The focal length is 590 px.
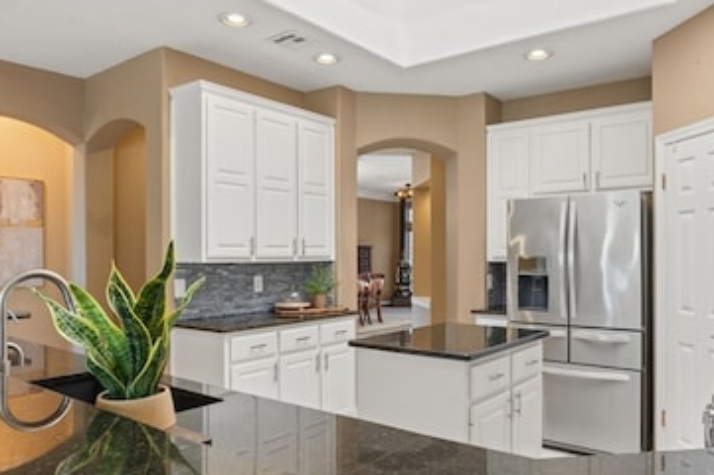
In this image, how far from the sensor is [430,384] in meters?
2.65

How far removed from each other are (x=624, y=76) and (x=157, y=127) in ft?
11.3

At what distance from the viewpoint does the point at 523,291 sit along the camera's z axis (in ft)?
13.7

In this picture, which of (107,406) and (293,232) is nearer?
(107,406)

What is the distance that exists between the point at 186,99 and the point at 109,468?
11.4 ft

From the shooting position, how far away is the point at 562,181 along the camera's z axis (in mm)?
4510

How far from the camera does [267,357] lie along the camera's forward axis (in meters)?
3.88

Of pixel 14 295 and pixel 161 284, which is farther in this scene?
pixel 14 295

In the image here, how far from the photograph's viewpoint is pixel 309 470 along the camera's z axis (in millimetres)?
836

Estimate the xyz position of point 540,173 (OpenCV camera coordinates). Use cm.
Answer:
(145, -50, 462)

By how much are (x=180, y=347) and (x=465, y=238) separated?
2.46m

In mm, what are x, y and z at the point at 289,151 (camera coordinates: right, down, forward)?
(-507, -645, 4495)

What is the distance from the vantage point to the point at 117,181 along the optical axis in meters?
5.28

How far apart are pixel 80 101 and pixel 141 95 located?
2.85 feet

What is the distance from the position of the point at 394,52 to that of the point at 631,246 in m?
2.08

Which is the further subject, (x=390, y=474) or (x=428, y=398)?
(x=428, y=398)

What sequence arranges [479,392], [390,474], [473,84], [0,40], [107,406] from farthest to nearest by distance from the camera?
1. [473,84]
2. [0,40]
3. [479,392]
4. [107,406]
5. [390,474]

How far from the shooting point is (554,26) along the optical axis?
3.61 meters

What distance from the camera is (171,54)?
401 centimetres

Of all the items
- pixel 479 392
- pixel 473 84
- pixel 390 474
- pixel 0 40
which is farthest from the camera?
pixel 473 84

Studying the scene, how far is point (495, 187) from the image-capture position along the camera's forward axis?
4.86m

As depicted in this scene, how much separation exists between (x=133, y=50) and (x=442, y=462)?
390 centimetres

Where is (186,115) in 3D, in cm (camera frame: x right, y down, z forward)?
(-112, -80, 394)
